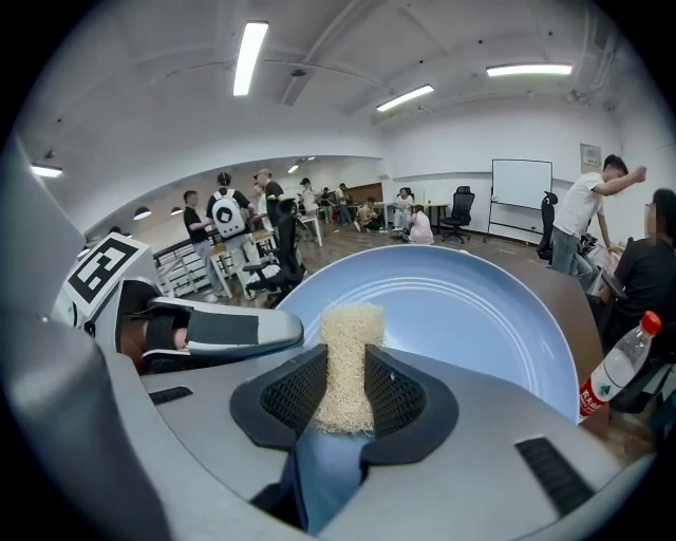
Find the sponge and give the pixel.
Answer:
(346,365)

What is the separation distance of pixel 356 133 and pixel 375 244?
3030mm

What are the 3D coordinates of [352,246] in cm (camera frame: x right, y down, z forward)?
(10.7, -46.1, 345.9)

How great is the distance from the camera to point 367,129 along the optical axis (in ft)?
11.624

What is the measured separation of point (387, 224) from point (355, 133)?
8.747 ft

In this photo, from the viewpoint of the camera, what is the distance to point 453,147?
8.712 feet

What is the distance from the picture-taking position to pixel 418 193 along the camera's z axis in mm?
3900

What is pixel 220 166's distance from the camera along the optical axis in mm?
2095

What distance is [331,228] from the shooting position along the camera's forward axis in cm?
539.9

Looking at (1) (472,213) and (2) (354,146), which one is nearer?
(1) (472,213)

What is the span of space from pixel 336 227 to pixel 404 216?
2.455m

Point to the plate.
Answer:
(475,318)

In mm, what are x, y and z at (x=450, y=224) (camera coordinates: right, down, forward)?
(2056, -864, 2802)

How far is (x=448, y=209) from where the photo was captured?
10.774ft

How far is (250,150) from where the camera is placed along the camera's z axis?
2.305 m

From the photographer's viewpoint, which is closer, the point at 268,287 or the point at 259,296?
the point at 268,287

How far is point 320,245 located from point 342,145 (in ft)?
8.417

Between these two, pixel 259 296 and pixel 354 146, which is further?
pixel 354 146

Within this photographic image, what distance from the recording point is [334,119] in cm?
299.7
